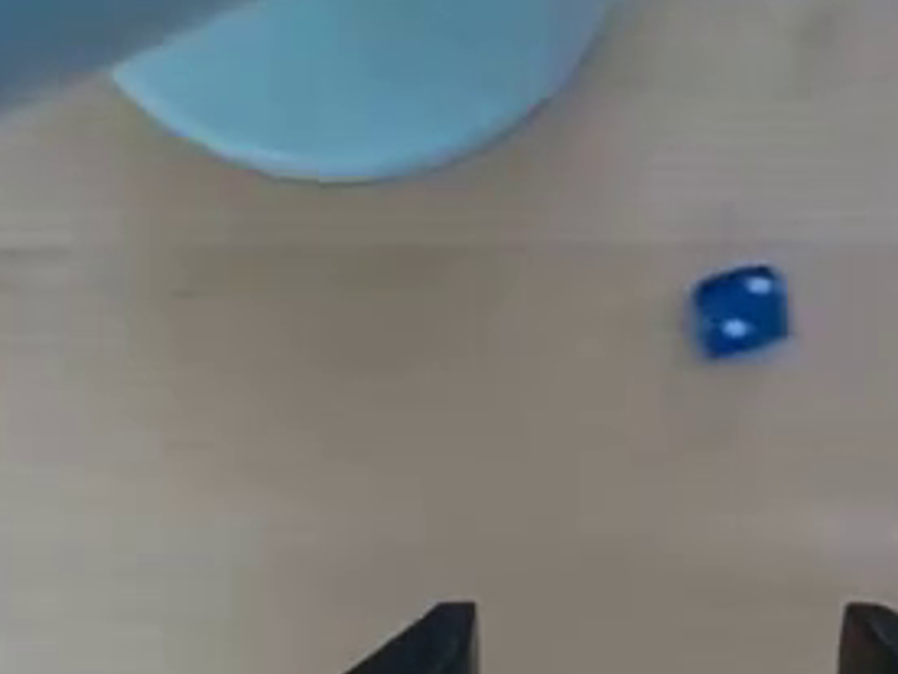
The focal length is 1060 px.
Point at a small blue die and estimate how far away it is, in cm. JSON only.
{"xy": [743, 297], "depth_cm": 18.5}
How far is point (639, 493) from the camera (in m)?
0.191
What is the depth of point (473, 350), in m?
0.191
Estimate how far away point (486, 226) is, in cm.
19.2
